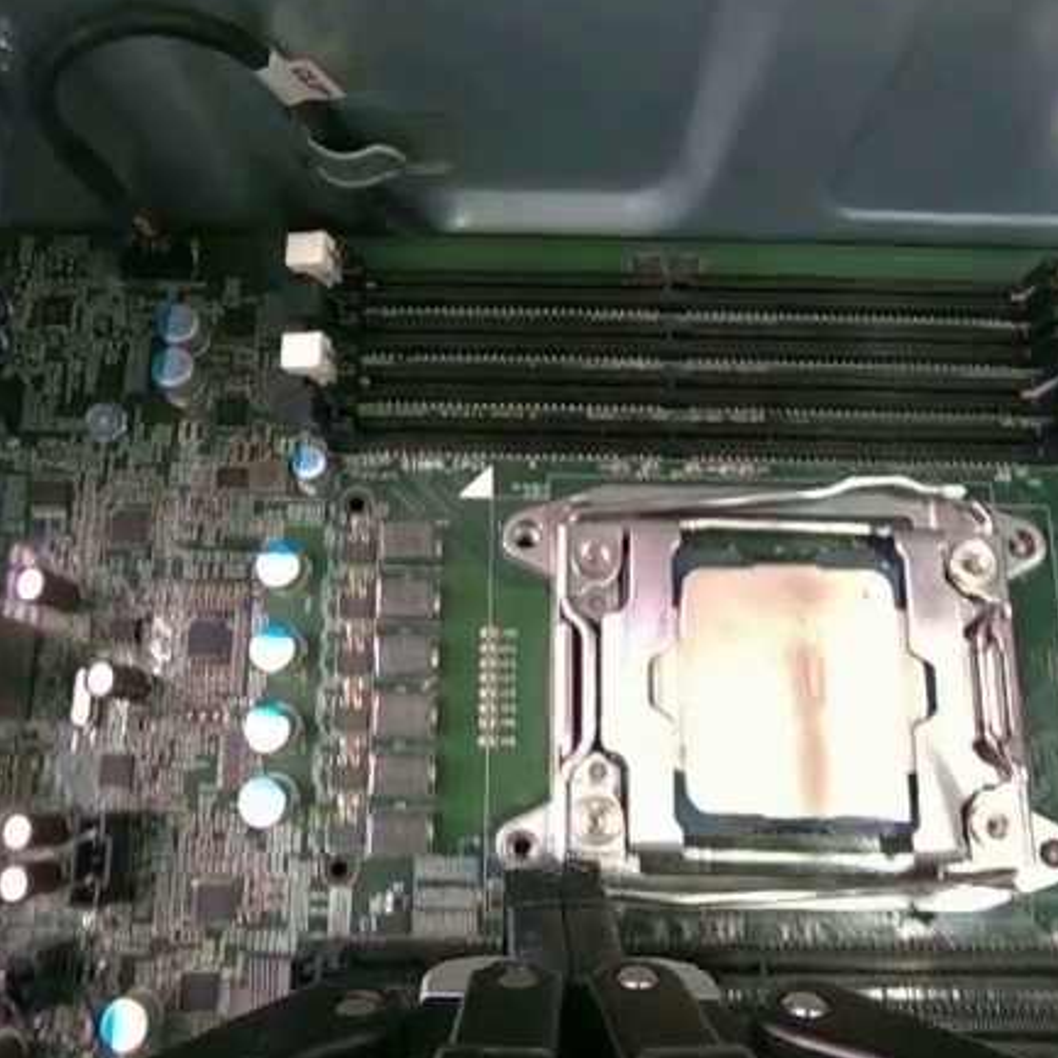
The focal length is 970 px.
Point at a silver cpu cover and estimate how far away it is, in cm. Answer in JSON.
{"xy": [788, 690], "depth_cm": 16.9}
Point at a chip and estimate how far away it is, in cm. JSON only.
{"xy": [196, 985], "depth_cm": 16.4}
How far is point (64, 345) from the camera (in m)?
0.191
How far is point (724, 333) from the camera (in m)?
0.190
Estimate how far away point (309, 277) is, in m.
0.179
